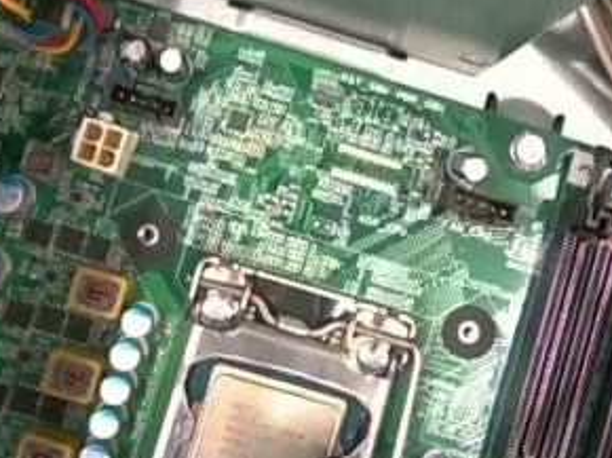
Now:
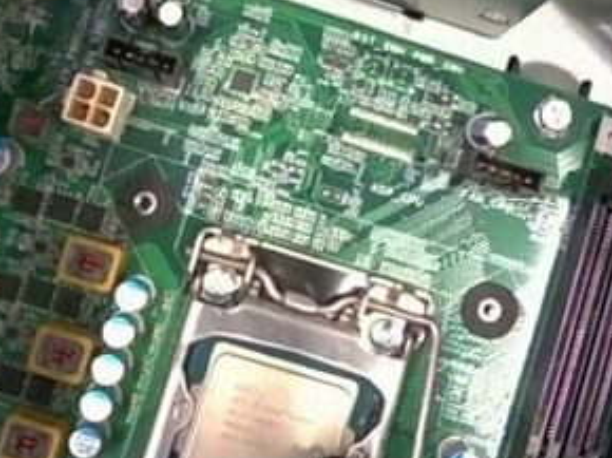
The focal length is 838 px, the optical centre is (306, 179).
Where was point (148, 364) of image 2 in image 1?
[152, 384]
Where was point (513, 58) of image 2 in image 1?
[491, 95]
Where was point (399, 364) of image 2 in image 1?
[385, 383]
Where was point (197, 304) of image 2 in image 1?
[197, 328]
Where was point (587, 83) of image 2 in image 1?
[561, 117]
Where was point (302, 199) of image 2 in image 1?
[294, 230]
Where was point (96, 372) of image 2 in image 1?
[104, 392]
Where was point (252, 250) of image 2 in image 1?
[247, 278]
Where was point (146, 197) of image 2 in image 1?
[149, 229]
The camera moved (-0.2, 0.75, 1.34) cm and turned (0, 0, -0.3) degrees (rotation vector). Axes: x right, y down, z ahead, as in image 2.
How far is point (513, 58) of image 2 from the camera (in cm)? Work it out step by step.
Same point in image 1: (491, 95)
Lens distortion: small
Without the rotation = (491, 95) rotated by (0, 0, 0.3) degrees = (491, 96)
Shift in y = 96 − 58 = 38 px
Pixels from centre = 96 − 179 = -83 px
Depth = (focal length × move down − pixels from centre × move ahead) ÷ shift = (838 × 0.75 − (-83) × 1.34) ÷ 38 = (628.5 − (-111.22)) ÷ 38 = 739.72 ÷ 38 = 19.5 cm
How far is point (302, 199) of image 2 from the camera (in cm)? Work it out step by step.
Same point in image 1: (294, 230)
Lens distortion: small
Without the rotation = (294, 230) rotated by (0, 0, 0.3) degrees = (294, 230)
Shift in y = 230 − 199 = 31 px
Pixels from centre = 230 − 179 = 51 px
Depth = (focal length × move down − pixels from centre × move ahead) ÷ shift = (838 × 0.75 − 51 × 1.34) ÷ 31 = (628.5 − 68.34) ÷ 31 = 560.16 ÷ 31 = 18.1 cm
